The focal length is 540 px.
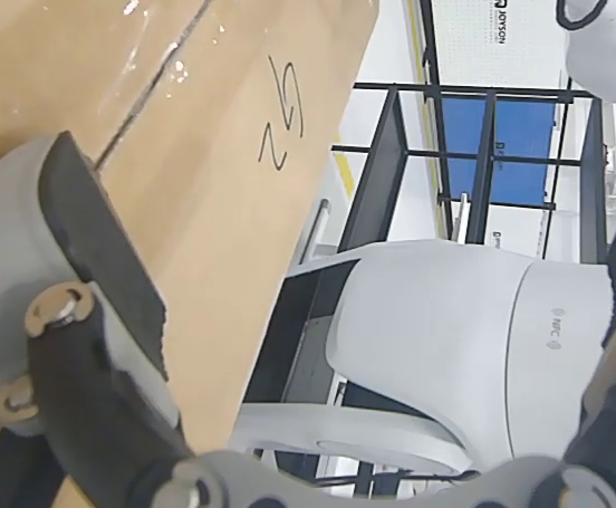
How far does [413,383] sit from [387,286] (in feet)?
0.344

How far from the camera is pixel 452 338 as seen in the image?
515 mm

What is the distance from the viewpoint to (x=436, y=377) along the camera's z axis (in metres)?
0.513

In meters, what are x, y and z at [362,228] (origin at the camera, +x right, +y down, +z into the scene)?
(0.155, -0.072, 1.548)

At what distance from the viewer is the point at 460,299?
0.528 m

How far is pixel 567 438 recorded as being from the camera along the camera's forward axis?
45.6cm

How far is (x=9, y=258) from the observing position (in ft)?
0.321

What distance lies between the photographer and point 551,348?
464 mm

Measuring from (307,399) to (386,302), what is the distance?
7.94 inches

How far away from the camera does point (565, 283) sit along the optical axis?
1.647 ft

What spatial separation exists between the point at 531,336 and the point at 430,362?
98mm

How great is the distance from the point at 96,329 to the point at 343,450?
58.0 cm

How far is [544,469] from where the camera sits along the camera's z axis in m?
0.064

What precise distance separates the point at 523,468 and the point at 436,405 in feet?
1.554

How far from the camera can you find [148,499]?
0.070m

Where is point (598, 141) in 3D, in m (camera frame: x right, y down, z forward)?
(0.874, -0.326, 1.486)

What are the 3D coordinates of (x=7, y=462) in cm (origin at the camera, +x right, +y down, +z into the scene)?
(-4.5, 3.1, 9.1)
